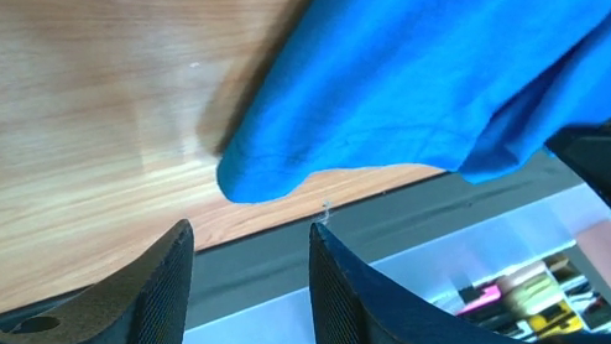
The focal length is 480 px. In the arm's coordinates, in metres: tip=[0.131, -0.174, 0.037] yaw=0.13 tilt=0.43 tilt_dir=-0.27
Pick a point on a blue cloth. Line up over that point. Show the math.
Blue cloth: at (471, 26)
Where the gripper would land: (221, 167)
Error right in the picture ≈ 0.082 m
Error up in the picture ≈ 0.036 m
Picture right, in the arm's axes = (cos(yaw), sin(yaw)) = (cos(0.13), sin(0.13)) = (0.992, 0.130)
Picture up, in the arm's axes = (-sin(yaw), cos(yaw)) = (-0.130, 0.992)
Move = error right · picture right + error up · picture up = 0.082 · (0.992, 0.130) + 0.036 · (-0.130, 0.992) = (0.077, 0.046) m
Target = tip + move = (0.131, -0.174) + (0.077, 0.046) = (0.208, -0.128) m
Length of the move = √(0.077² + 0.046²) = 0.090 m
Lined up before moving (within 0.02 m)? 0.090 ≥ 0.02, so no
